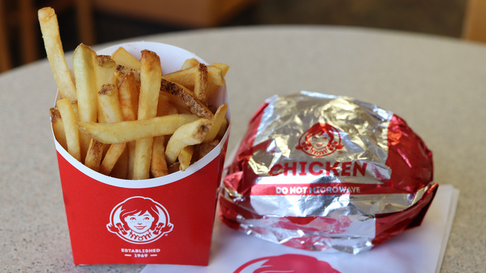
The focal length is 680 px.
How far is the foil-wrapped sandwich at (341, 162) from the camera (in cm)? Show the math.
Edge pixels: (221, 182), (437, 184)
Actual span ≈ 13.5 cm
Apparent span = √((437 − 221)² + (184 − 182)²) = 216 px
Distance = focal length × actual span / apparent span = 680 × 13.5 / 216 = 42.5 cm
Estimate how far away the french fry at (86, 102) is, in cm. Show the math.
Edge pixels: (80, 44), (84, 160)
Actual span ≈ 6.4 cm
Apparent span = √((84 − 80)² + (160 − 44)²) = 116 px
Distance = focal length × actual span / apparent span = 680 × 6.4 / 116 = 37.5 cm
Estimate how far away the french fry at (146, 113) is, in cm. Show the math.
Edge pixels: (152, 51), (143, 179)
Actual span ≈ 7.1 cm
Apparent span = √((152 − 143)² + (179 − 51)²) = 128 px
Distance = focal length × actual span / apparent span = 680 × 7.1 / 128 = 37.7 cm
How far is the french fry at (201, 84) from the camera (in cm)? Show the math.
Edge pixels: (202, 63), (199, 101)
Actual span ≈ 2.2 cm
Apparent span = √((202 − 199)² + (101 − 63)²) = 38 px
Distance = focal length × actual span / apparent span = 680 × 2.2 / 38 = 39.4 cm
